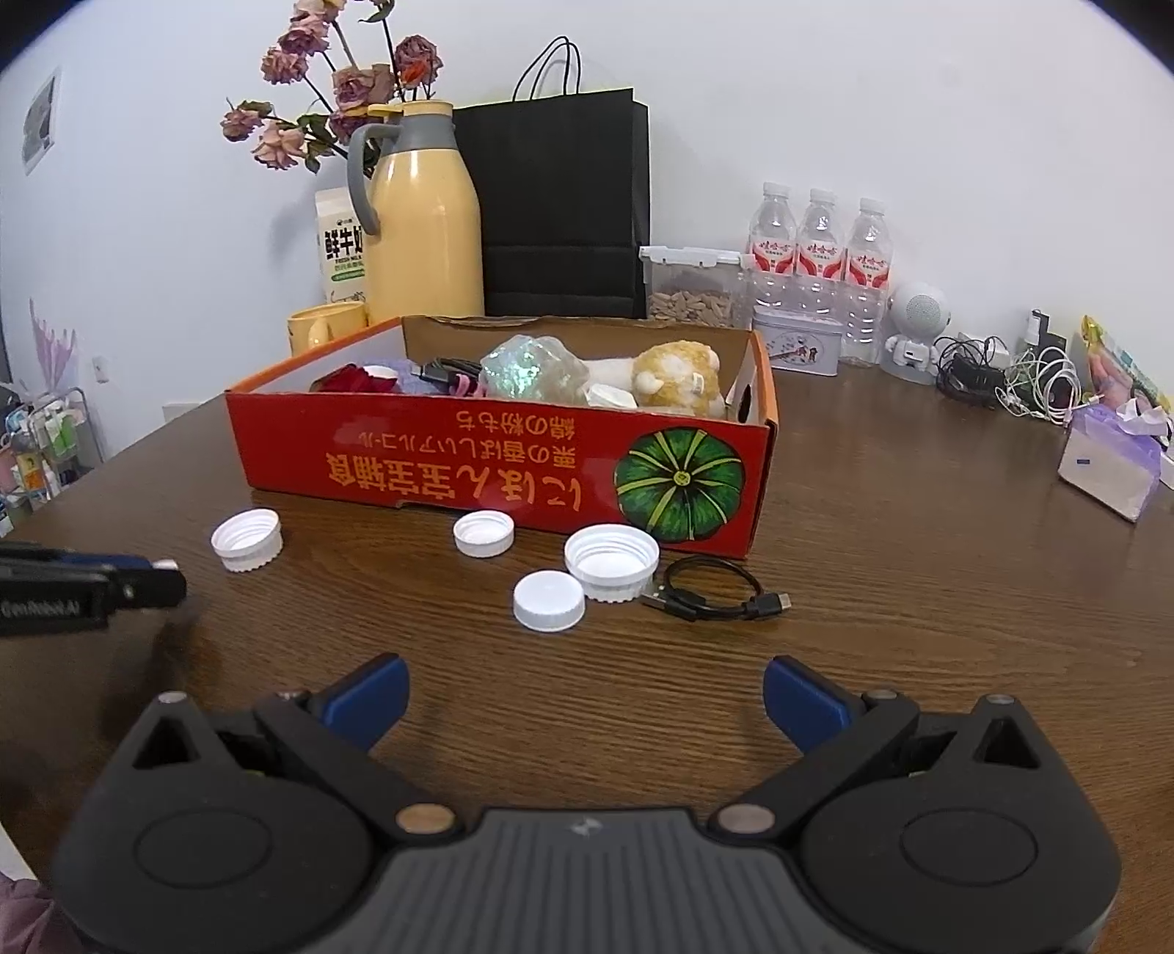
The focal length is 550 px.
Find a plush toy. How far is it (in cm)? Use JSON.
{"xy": [674, 379], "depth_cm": 31.6}
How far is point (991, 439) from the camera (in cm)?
43.7
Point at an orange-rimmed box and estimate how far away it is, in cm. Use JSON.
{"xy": [560, 468], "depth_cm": 25.7}
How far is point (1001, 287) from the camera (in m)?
0.542
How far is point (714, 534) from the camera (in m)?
0.256
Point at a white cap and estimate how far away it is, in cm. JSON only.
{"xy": [548, 597], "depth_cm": 22.3}
